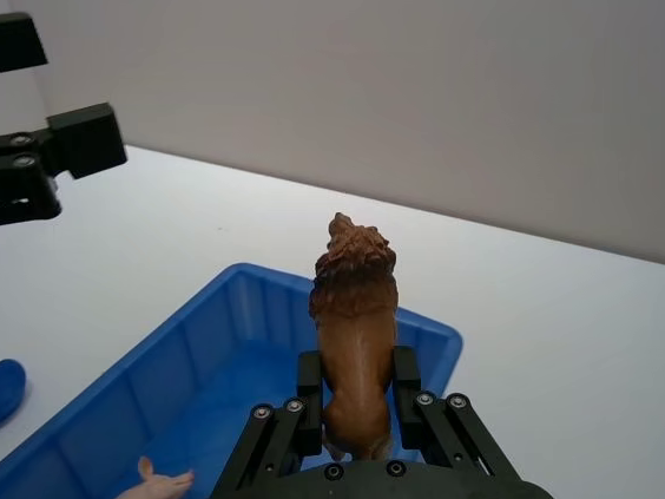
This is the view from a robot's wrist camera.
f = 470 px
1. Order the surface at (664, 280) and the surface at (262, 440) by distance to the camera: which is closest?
The nearer one is the surface at (262, 440).
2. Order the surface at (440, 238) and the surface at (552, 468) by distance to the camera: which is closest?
The nearer one is the surface at (552, 468).
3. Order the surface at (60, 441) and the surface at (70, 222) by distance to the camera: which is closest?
The nearer one is the surface at (60, 441).
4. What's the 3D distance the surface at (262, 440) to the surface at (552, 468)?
About 236 mm.
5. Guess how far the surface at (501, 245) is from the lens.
The camera is 487 mm from the surface at (501, 245).
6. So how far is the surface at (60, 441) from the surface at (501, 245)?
It's about 416 mm.
